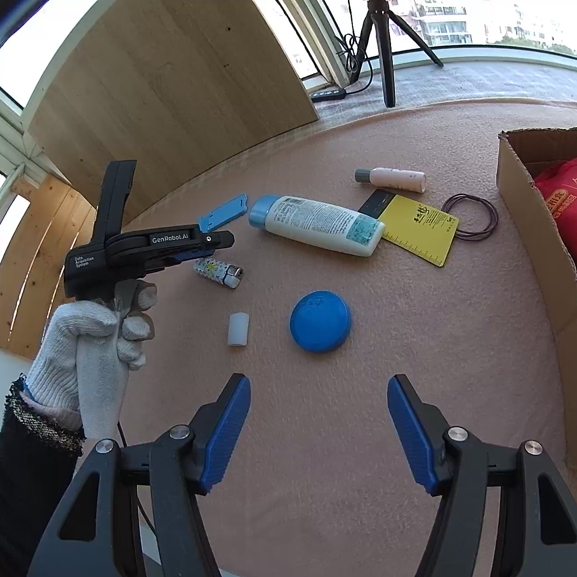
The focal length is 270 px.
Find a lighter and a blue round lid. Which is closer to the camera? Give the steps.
Lighter: pixel (218, 270), depth: about 28.7 cm
Blue round lid: pixel (320, 321), depth: about 21.2 cm
Comparison: 21.2 < 28.7
Closer to the camera: blue round lid
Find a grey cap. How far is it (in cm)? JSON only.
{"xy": [362, 176], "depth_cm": 25.1}
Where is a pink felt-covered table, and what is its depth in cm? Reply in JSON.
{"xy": [405, 355], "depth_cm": 19.1}
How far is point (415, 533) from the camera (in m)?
0.137
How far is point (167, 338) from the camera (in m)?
0.302
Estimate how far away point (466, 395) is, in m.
0.163
